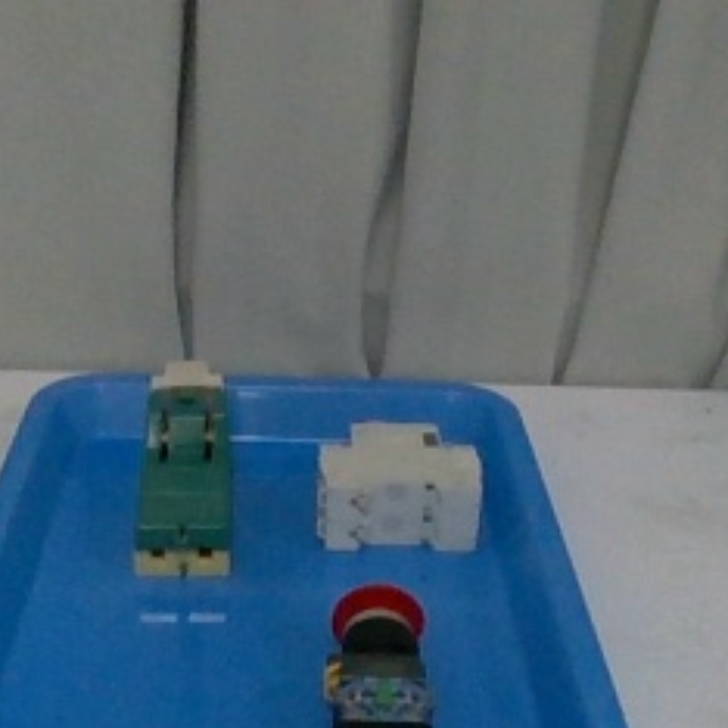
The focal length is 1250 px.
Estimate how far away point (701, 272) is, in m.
0.695
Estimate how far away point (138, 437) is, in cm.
68.3
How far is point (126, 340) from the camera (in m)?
0.732
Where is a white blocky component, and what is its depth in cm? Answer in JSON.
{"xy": [399, 486], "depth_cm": 58.1}
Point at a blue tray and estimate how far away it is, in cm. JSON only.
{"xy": [88, 689], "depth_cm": 50.8}
